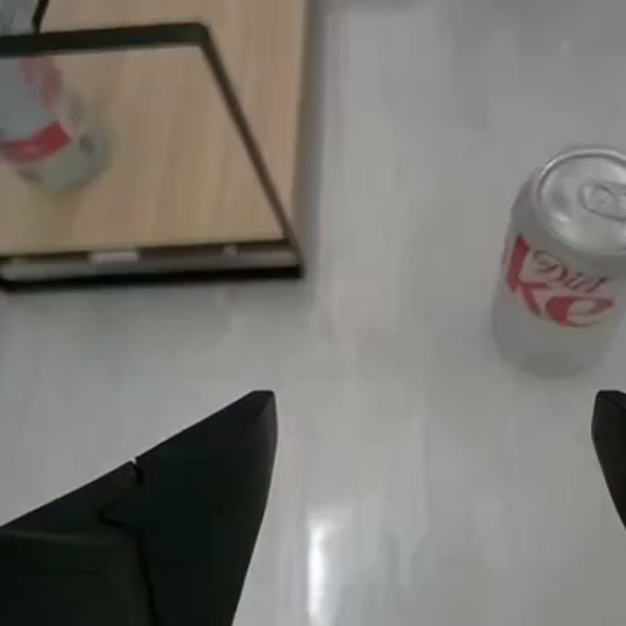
find the forward offset of the Diet Coke can from the fingertips along the approach axis
Report lengths in centimetres. Tell me briefly.
Something like 12.2 centimeters.
left/right distance from the fingertips to the Diet Coke can
Report lengths in centimetres. Tell me briefly.
For the Diet Coke can: 6.6 centimeters to the right.
